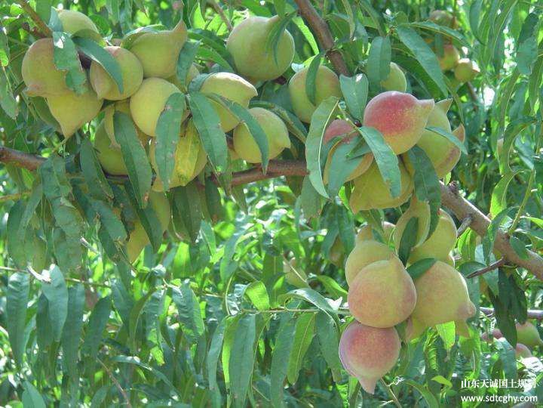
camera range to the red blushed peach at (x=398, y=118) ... 108.3 cm
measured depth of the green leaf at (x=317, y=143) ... 107.2 cm
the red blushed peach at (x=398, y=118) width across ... 5.7 cm
